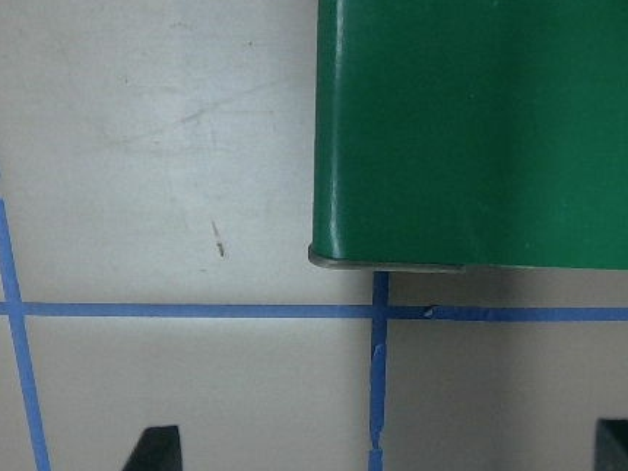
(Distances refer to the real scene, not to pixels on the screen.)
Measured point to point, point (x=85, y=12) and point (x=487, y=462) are 40.3 centimeters apart.
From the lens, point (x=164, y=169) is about 41.4 centimeters away.
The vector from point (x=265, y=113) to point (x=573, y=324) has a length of 24.4 centimeters.
